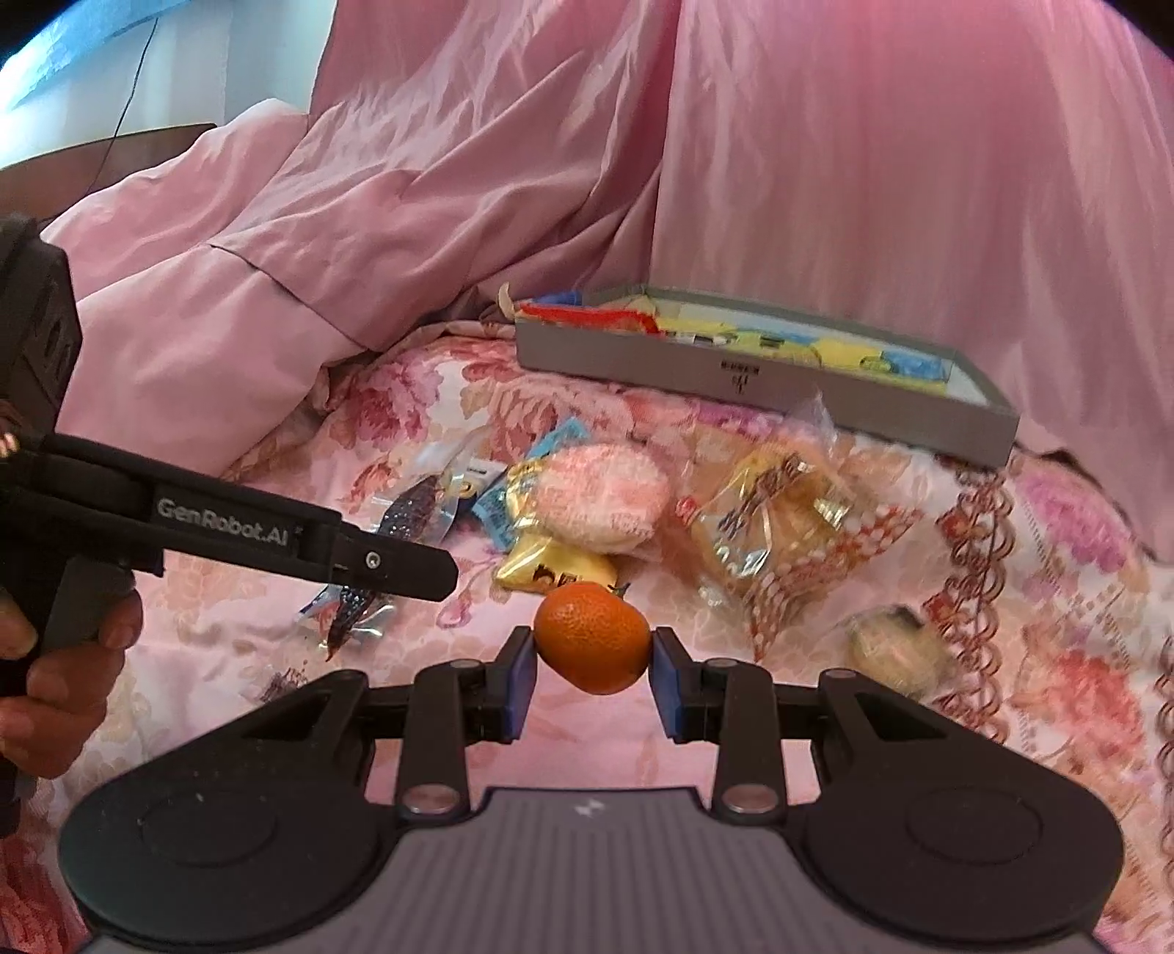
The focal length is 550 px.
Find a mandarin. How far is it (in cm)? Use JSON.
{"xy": [593, 639], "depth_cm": 12.7}
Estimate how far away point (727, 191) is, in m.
0.45
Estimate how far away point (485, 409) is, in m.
0.37
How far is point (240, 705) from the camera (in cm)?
19.7
